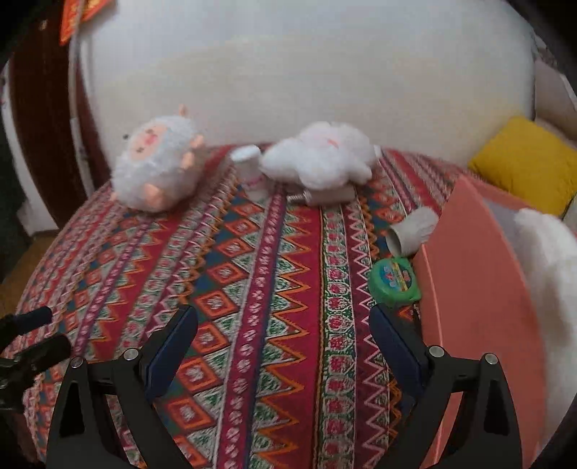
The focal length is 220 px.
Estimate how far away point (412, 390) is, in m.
0.061
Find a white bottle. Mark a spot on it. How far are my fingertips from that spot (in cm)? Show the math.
Where the fingertips would meet: at (286, 305), depth ≈ 12.9 cm
White bottle: at (245, 158), depth ≈ 29.5 cm
Forward = object depth - fingertip depth = 29.5 - 12.9 = 16.6 cm
Right of the fingertips ≈ -5.6 cm
Down from the fingertips ≈ -15.6 cm
Distance = √(forward² + right² + down²) = √(16.6² + (-5.6)² + (-15.6)²) = 23.5 cm
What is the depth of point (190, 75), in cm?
48.5
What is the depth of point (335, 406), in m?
0.142
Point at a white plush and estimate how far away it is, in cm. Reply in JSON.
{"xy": [327, 155], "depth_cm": 27.7}
